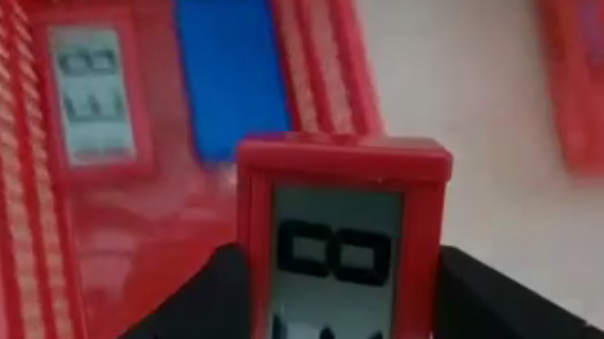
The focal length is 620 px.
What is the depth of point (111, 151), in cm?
21.5
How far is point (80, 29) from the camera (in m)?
0.220
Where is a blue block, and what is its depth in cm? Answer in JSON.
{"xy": [229, 69], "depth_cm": 22.2}
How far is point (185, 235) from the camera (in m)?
0.219
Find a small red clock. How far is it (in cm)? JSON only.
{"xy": [343, 311], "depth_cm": 10.2}
